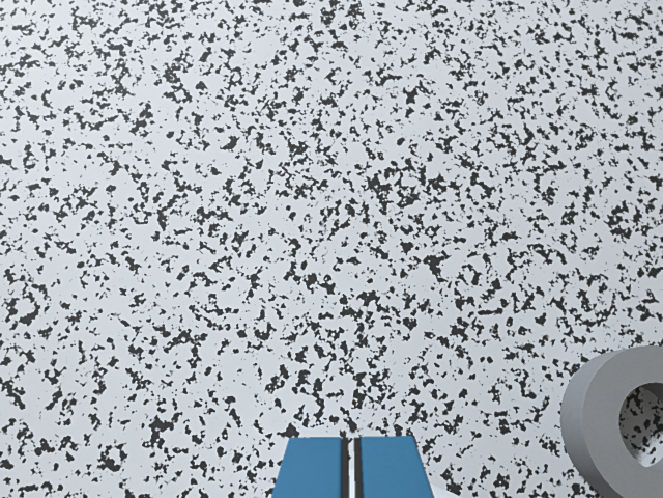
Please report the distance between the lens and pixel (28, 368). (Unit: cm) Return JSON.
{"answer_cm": 23.4}
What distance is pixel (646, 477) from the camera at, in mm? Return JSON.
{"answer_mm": 223}
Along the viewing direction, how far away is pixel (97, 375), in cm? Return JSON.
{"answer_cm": 23.5}
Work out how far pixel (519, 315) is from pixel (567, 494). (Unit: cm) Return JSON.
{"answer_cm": 7.0}
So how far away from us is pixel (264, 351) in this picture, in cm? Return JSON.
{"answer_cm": 24.2}
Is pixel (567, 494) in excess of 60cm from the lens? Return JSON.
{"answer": false}
